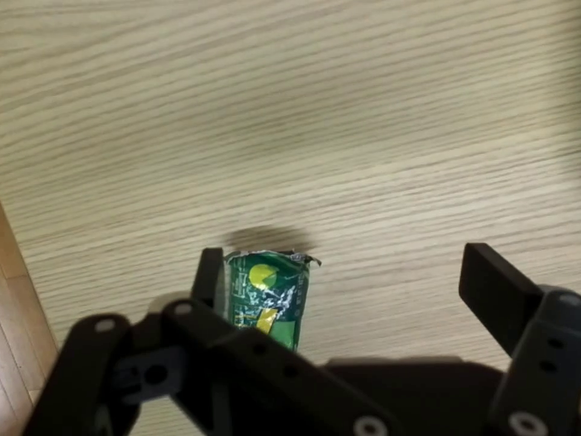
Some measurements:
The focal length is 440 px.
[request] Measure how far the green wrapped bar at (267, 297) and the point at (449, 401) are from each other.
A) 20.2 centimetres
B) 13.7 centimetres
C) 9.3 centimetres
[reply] B)
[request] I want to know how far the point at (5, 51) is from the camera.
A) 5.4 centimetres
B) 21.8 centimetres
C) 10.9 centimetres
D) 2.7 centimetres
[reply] B)
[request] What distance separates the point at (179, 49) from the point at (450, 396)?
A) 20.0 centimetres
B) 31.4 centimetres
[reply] A)
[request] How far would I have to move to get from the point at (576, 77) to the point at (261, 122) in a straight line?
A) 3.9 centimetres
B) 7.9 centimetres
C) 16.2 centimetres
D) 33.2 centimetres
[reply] C)
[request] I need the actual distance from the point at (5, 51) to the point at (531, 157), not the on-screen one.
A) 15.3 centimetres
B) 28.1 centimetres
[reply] B)
